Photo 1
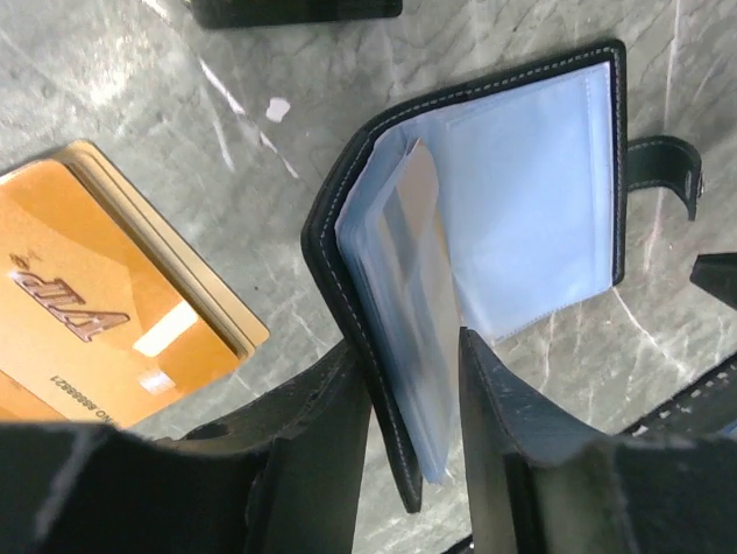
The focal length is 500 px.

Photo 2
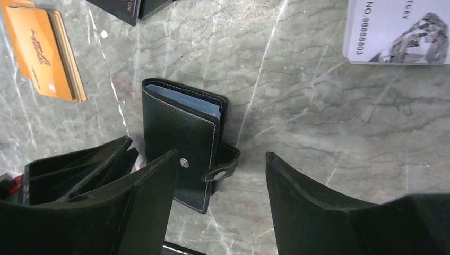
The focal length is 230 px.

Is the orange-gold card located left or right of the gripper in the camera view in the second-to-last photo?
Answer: left
